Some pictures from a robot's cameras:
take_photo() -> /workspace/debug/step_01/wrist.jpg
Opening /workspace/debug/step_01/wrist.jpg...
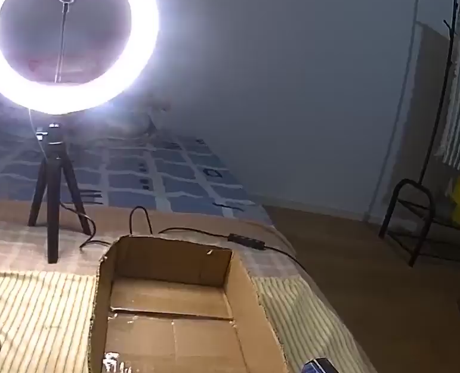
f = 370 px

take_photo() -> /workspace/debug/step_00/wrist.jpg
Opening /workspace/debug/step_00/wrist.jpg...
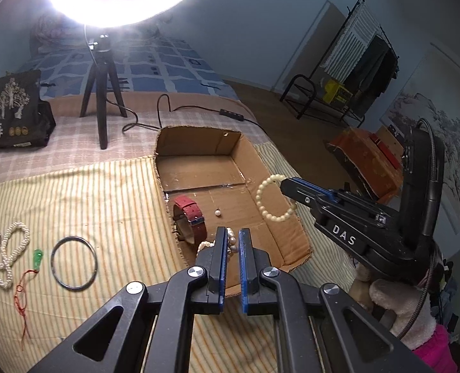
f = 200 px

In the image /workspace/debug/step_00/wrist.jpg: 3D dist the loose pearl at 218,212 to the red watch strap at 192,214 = 8.3 cm
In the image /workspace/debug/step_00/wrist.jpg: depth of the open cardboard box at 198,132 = 33.3 cm
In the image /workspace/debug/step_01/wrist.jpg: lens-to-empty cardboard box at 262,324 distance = 36.8 cm
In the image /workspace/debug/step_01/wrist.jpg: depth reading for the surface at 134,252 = 47.2 cm
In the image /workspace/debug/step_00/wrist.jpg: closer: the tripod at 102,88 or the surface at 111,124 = the tripod at 102,88
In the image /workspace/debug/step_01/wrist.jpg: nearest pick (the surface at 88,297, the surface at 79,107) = the surface at 88,297
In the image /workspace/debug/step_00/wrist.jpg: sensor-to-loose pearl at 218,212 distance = 30.2 cm
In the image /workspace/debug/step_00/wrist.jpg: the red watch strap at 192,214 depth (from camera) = 22.3 cm
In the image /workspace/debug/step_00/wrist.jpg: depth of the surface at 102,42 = 20.3 cm
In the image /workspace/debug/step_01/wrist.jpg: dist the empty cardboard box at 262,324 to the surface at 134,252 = 20.3 cm
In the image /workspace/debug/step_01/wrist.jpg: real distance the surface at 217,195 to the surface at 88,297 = 60.5 cm
